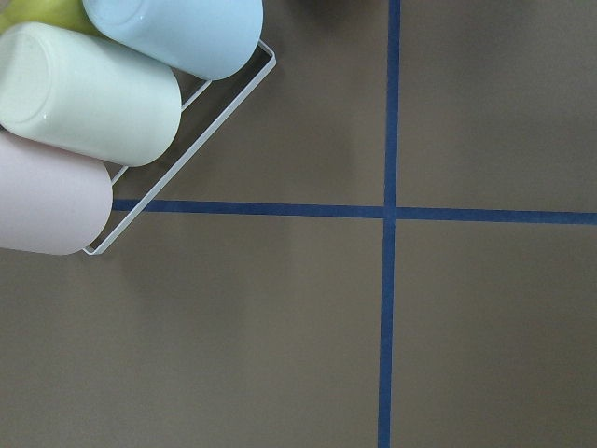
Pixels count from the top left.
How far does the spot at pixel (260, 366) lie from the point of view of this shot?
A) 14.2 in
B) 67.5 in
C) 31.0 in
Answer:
A)
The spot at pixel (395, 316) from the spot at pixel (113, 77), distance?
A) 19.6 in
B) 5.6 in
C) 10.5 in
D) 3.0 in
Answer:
C)
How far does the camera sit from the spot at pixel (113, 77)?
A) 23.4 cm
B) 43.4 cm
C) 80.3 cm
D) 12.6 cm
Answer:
A)
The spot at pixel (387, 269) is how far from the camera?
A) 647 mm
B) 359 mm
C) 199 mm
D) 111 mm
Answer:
B)
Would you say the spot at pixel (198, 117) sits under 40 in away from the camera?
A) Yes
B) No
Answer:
A)
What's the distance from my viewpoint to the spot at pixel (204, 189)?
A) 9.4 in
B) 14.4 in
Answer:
B)
